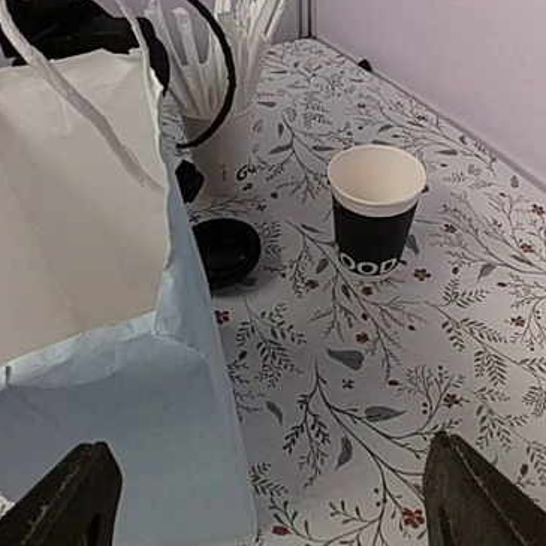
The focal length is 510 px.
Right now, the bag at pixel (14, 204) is 0.27 metres from the gripper tips.
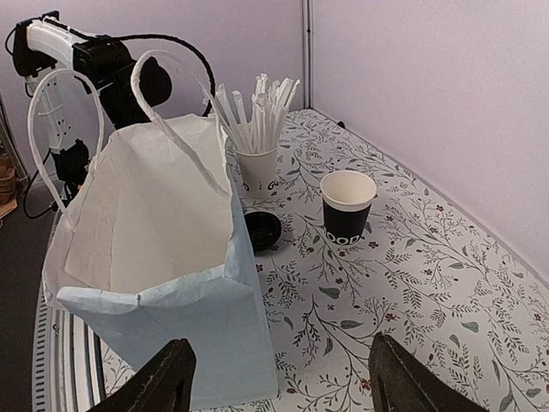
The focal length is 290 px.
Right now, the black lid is 0.43 metres from the gripper tips.
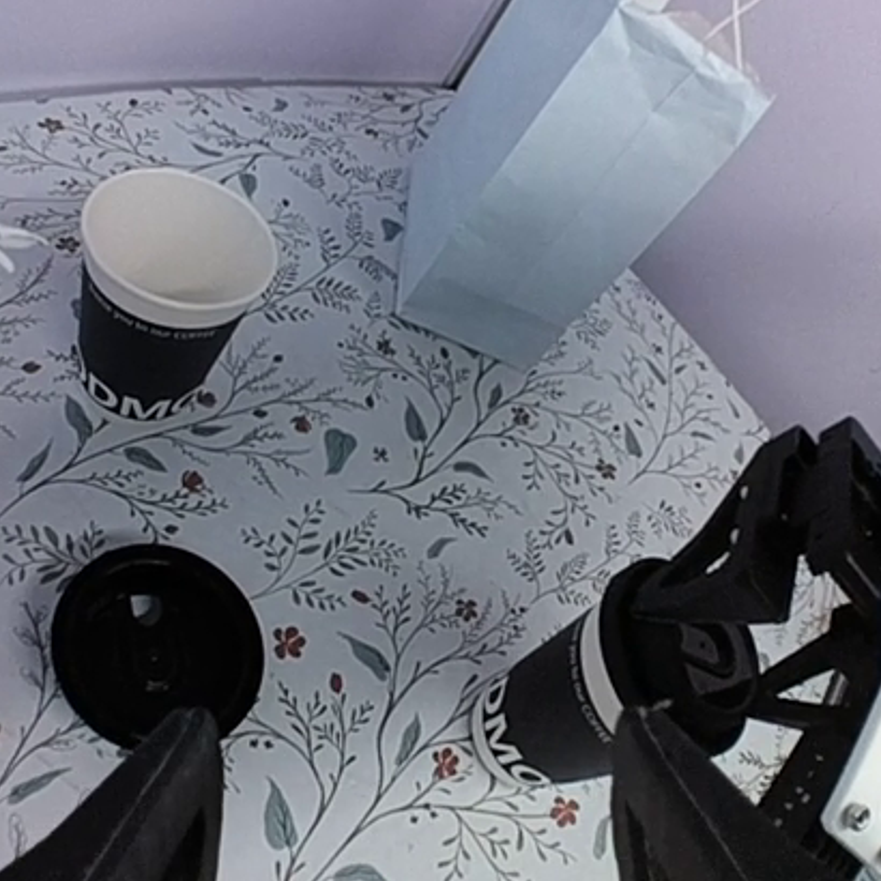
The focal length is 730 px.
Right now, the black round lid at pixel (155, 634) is 0.23 metres from the gripper tips.
